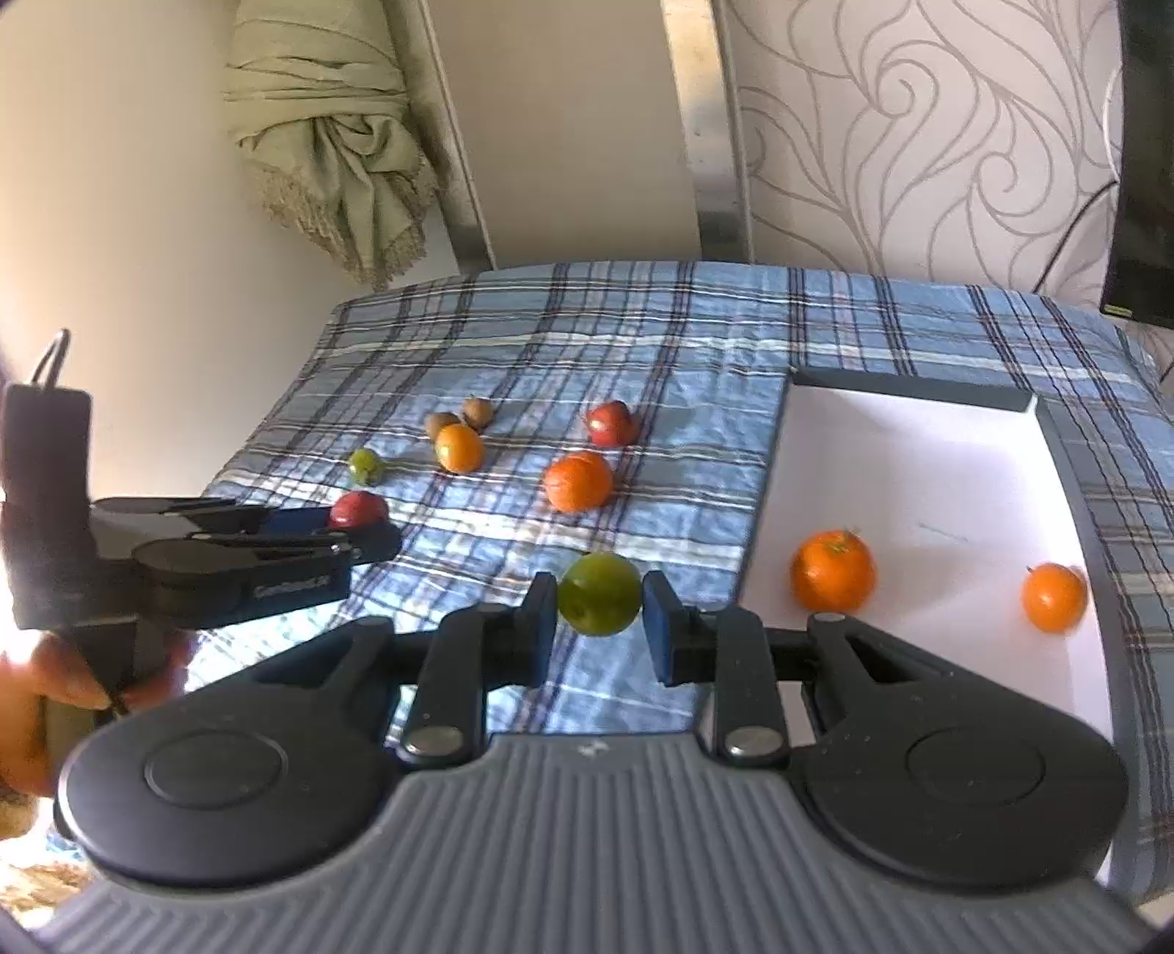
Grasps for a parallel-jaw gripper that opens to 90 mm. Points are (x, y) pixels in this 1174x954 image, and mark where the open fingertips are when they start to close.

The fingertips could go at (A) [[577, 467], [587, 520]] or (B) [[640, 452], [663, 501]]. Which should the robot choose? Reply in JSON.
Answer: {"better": "A", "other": "misses"}

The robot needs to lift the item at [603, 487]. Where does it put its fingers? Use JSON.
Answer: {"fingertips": [[521, 519], [638, 465]]}

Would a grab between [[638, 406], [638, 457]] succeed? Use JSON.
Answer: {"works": false, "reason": "slips"}

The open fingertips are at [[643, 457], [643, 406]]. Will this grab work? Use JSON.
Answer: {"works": false, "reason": "slips"}

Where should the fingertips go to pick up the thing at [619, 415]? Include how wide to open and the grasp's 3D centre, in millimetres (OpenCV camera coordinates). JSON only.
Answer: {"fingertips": [[578, 423], [650, 435]], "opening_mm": 54, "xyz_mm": [12, -14, 361]}

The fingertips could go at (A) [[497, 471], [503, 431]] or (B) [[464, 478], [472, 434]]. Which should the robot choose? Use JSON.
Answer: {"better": "B", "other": "misses"}

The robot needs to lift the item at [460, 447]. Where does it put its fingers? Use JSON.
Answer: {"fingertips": [[422, 485], [503, 431]]}

